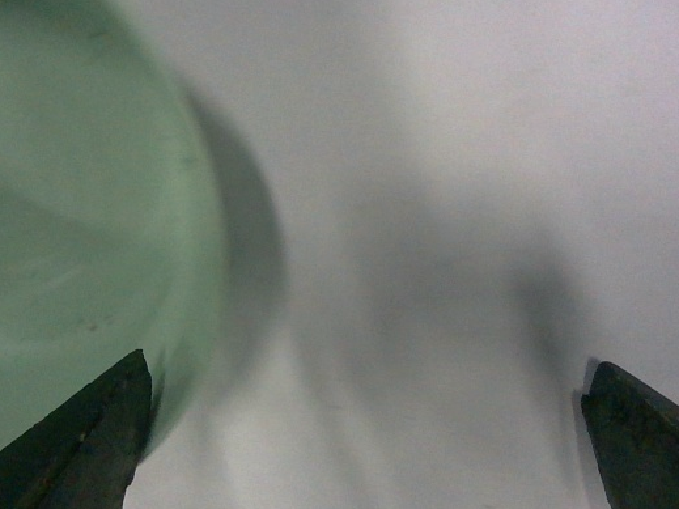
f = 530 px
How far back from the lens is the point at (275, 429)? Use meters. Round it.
0.13 m
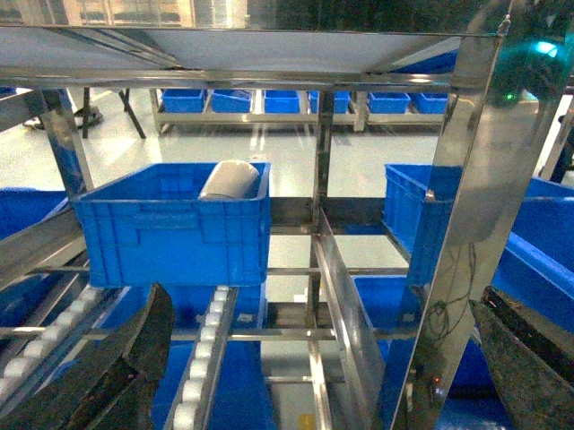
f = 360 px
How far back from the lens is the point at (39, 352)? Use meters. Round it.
0.49 m
